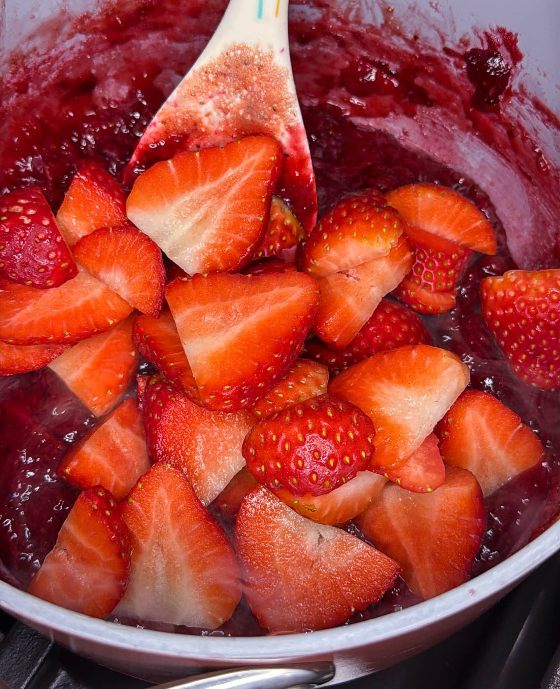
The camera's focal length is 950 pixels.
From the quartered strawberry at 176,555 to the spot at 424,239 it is 101 mm.
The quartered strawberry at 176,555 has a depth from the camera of 213 mm.
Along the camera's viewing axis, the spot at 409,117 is 250 mm out.
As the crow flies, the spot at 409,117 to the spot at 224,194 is 57 mm.
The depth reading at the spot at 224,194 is 227 mm.
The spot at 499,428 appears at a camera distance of 232 mm.
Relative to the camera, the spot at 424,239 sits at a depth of 246 mm.
